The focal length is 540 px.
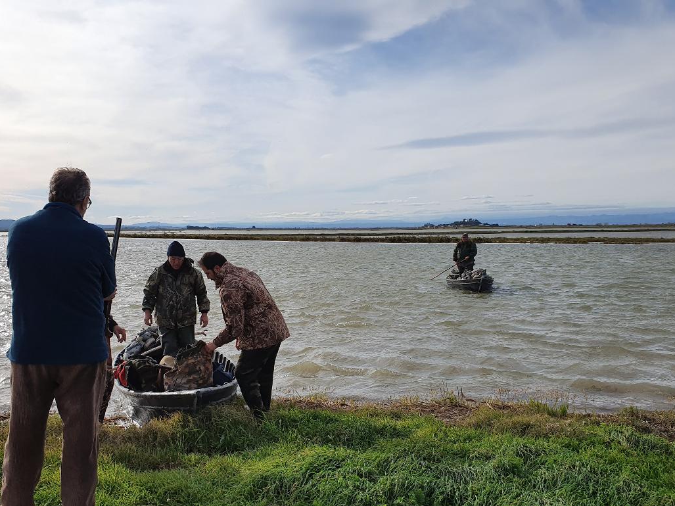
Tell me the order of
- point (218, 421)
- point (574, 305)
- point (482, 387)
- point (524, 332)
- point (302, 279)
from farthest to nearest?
point (302, 279) > point (574, 305) > point (524, 332) > point (482, 387) > point (218, 421)

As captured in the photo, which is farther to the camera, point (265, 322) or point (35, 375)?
point (265, 322)

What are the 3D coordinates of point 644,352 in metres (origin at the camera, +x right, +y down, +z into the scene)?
(7.31, 2.37, 12.65)

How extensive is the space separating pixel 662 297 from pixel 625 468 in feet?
64.0

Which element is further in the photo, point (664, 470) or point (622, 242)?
point (622, 242)

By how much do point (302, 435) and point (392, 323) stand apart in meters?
10.6

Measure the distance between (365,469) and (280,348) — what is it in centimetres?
889

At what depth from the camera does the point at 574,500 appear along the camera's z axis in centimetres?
450

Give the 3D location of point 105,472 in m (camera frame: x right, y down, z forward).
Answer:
(-2.18, 2.07, 5.09)

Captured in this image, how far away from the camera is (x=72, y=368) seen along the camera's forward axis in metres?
3.58

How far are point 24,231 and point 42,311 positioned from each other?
525 millimetres

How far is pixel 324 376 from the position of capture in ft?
35.8

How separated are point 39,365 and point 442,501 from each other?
10.6ft

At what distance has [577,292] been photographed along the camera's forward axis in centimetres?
2351

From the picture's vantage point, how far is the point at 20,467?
3.75 meters

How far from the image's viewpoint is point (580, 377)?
10628 millimetres

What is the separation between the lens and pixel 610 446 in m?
5.94

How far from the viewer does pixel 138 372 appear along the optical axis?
7650 mm

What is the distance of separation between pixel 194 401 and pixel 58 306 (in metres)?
3.67

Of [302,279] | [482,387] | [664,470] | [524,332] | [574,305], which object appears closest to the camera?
[664,470]

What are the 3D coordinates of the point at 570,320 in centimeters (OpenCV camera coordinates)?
(739, 214, 1685)

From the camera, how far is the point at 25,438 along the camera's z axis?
3.70 meters

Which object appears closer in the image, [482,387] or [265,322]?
[265,322]
